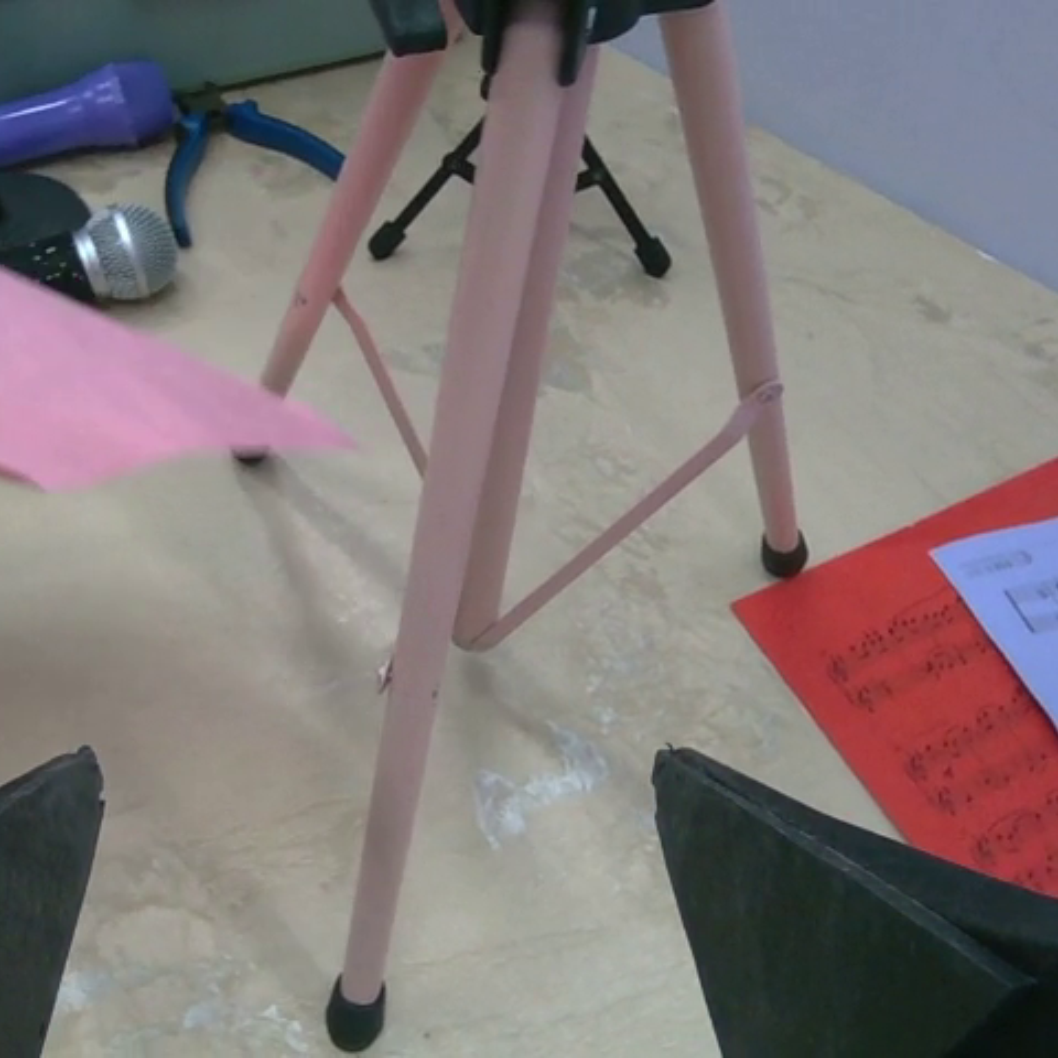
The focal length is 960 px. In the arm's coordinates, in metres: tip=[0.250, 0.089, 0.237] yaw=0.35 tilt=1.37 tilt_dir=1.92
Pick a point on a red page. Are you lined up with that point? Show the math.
Red page: at (871, 638)
Spot straight below the gripper: (382, 1025)
Error right in the image ≈ 0.214 m
Error up in the image ≈ 0.153 m
Image right, in the arm's axes = (cos(yaw), sin(yaw)) = (cos(0.35), sin(0.35)) = (0.939, 0.343)
Image up, in the arm's axes = (-sin(yaw), cos(yaw)) = (-0.343, 0.939)
Move = error right * image right + error up * image up = 0.214 * (0.939, 0.343) + 0.153 * (-0.343, 0.939) = (0.148, 0.217) m
New position = tip + move = (0.250, 0.089) + (0.148, 0.217) = (0.398, 0.306) m
Distance to move = sqrt(0.148^2 + 0.217^2) = 0.263 m
Lined up (within 0.02 m)? 0.263 >= 0.02, so no
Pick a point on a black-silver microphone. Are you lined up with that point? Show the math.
Black-silver microphone: at (111, 263)
Spot straight below the gripper: (382, 1025)
Error right in the image ≈ -0.140 m
Error up in the image ≈ 0.360 m
Image right, in the arm's axes = (cos(yaw), sin(yaw)) = (cos(0.35), sin(0.35)) = (0.939, 0.343)
Image up, in the arm's axes = (-sin(yaw), cos(yaw)) = (-0.343, 0.939)
Move = error right * image right + error up * image up = -0.140 * (0.939, 0.343) + 0.360 * (-0.343, 0.939) = (-0.255, 0.290) m
New position = tip + move = (0.250, 0.089) + (-0.255, 0.290) = (-0.005, 0.379) m
Distance to move = sqrt((-0.255)^2 + 0.290^2) = 0.386 m
Lined up (within 0.02 m)? 0.386 >= 0.02, so no
